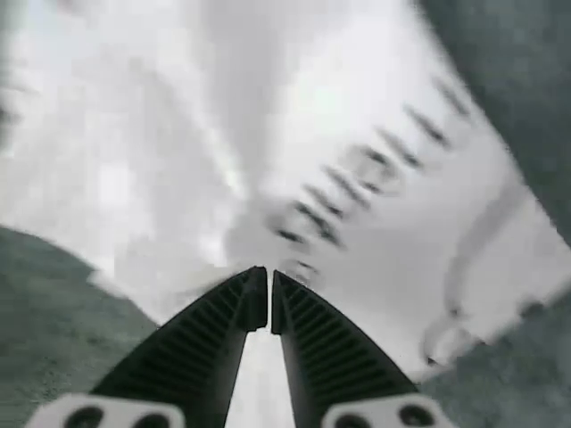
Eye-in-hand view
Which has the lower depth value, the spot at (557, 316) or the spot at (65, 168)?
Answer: spot at (65, 168)
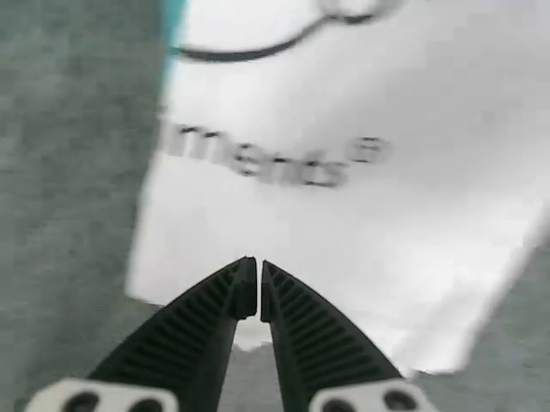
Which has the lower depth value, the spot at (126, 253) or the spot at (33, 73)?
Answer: spot at (33, 73)
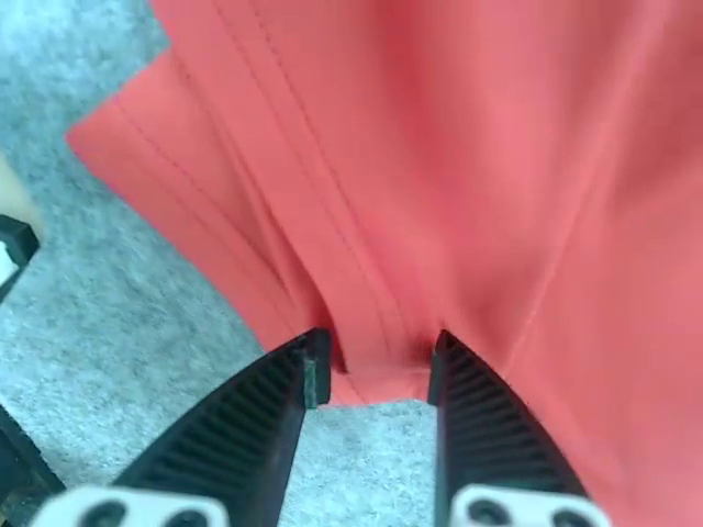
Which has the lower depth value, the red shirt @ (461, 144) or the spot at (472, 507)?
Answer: spot at (472, 507)
